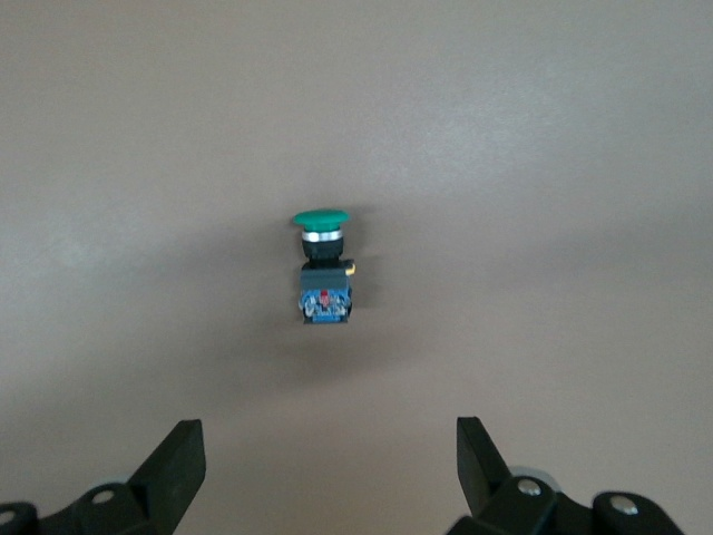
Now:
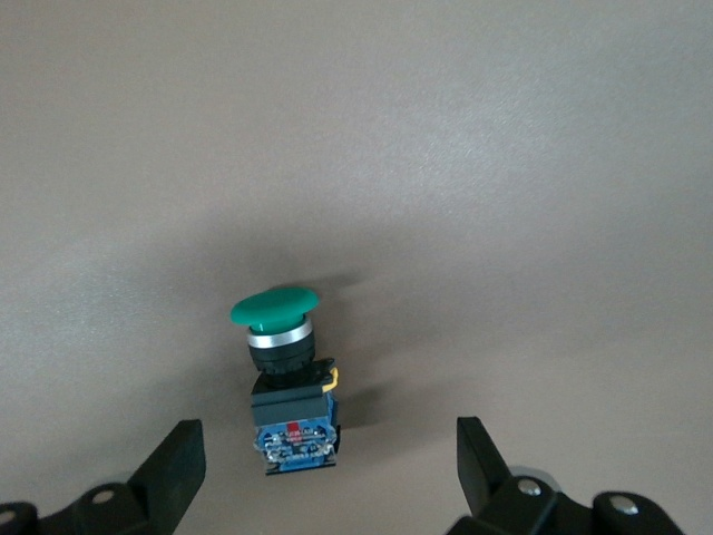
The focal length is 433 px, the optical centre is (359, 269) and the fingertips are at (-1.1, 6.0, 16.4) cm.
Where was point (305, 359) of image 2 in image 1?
[337, 252]
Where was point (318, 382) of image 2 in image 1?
[343, 267]
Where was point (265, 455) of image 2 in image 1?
[304, 311]
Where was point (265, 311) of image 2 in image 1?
[314, 219]
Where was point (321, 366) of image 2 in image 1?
[345, 262]
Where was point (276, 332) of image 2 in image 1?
[321, 231]
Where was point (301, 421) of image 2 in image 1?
[330, 290]
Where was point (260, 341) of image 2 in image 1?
[309, 236]
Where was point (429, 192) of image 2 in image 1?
[427, 157]
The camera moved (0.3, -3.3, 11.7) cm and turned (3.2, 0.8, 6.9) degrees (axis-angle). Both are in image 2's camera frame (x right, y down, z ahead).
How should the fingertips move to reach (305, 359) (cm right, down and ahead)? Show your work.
Same point in image 1: (337, 252)
Lens distortion: small
Without the rotation = (337, 252) rotated by (-3.2, -0.8, -6.9) degrees = (331, 279)
Disparity in y = 279 - 359 = -80 px
Pixels from centre = 279 - 269 = 10 px
Depth = (focal length * move down - pixels from centre * move ahead) / disparity = (433 * (-3.3) - 10 * 11.7) / (-80) = (-1428.9 - 117) / (-80) = -1545.9 / (-80) = 19.3 cm
Right of the camera = (x - centre x) * depth / focal length = (305 - 359) * 19.3 / 433 = -2.4 cm
Down from the camera = (y - centre y) * depth / focal length = (359 - 269) * 19.3 / 433 = 4.0 cm
Offset = (right, down, depth) - fingertips = (-2.4, 4.0, 19.3) - (-1.1, 6.0, 16.4) = (-1.3, -2.0, 2.9) cm
Between the fingers? no
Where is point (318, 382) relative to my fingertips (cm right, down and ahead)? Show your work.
Same point in image 1: (343, 267)
Lens distortion: small
Without the rotation = (343, 267) rotated by (-3.2, -0.8, -6.9) degrees = (338, 293)
Disparity in y = 293 - 382 = -89 px
Pixels from centre = 293 - 269 = 24 px
Depth = (focal length * move down - pixels from centre * move ahead) / disparity = (433 * (-3.3) - 24 * 11.7) / (-89) = (-1428.9 - 280.8) / (-89) = -1709.7 / (-89) = 19.2 cm
Right of the camera = (x - centre x) * depth / focal length = (318 - 359) * 19.2 / 433 = -1.8 cm
Down from the camera = (y - centre y) * depth / focal length = (382 - 269) * 19.2 / 433 = 5.0 cm
Offset = (right, down, depth) - fingertips = (-1.8, 5.0, 19.2) - (-1.1, 6.0, 16.4) = (-0.7, -1.0, 2.8) cm
Between the fingers? no
